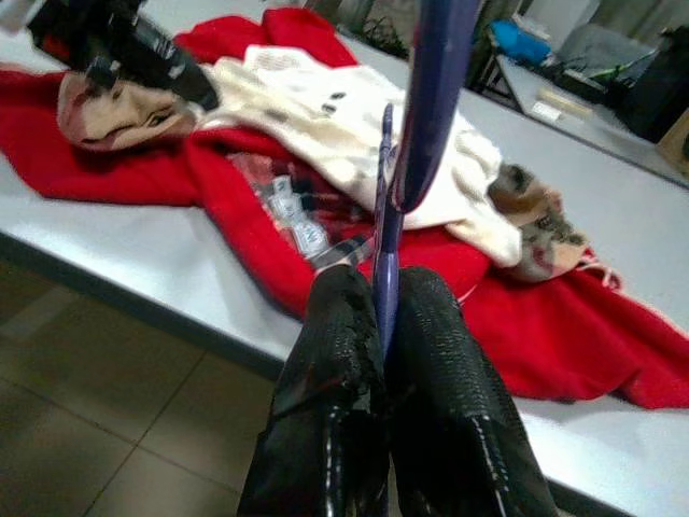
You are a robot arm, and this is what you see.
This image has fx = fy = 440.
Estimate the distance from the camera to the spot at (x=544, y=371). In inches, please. Roughly 8.5 inches.
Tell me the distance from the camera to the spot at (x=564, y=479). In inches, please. The camera is 7.3 inches from the spot at (x=564, y=479).
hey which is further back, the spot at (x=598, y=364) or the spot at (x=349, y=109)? I'd go with the spot at (x=349, y=109).
